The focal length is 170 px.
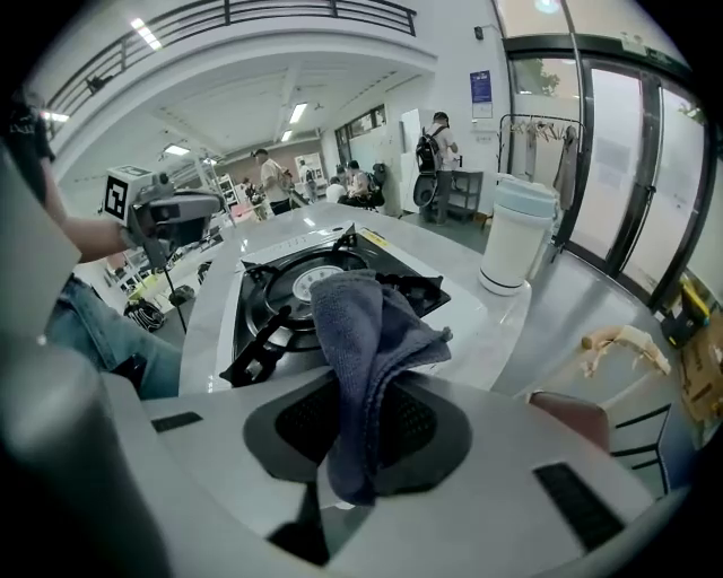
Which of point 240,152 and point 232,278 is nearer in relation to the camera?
point 232,278

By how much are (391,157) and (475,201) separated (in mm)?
1646

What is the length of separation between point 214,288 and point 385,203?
349.4cm

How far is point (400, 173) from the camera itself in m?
2.613

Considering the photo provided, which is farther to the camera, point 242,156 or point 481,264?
point 242,156

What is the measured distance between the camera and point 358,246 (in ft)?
0.876

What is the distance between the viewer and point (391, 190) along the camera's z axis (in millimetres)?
3011

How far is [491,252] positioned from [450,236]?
200.8 cm

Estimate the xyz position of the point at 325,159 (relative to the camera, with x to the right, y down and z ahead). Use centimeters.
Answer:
(-124.2, -437.1, 520.0)

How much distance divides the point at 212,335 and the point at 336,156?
261.54 inches

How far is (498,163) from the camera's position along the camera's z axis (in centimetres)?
152.9

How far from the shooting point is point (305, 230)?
0.612 m

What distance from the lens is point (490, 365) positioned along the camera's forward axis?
0.533 ft

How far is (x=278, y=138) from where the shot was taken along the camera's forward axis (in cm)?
425.1

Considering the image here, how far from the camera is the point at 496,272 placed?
229mm

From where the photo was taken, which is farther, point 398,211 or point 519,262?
point 398,211

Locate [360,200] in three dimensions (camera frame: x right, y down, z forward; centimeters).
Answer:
(-0.7, -158.6, 306.4)
